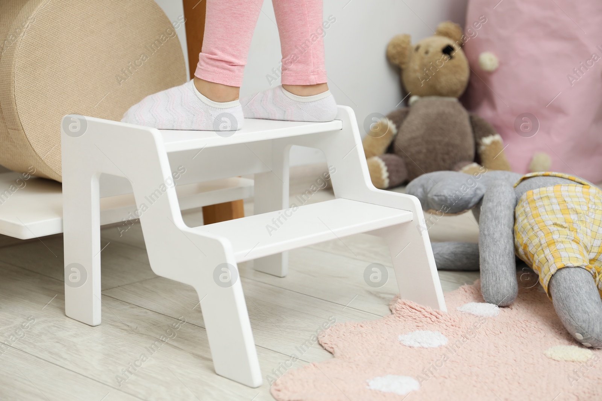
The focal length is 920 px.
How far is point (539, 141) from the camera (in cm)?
192.8
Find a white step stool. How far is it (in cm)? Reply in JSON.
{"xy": [239, 235], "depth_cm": 103.6}
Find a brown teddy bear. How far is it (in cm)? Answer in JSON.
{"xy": [430, 116], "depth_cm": 191.9}
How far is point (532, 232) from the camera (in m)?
1.138
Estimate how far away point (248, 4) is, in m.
1.055
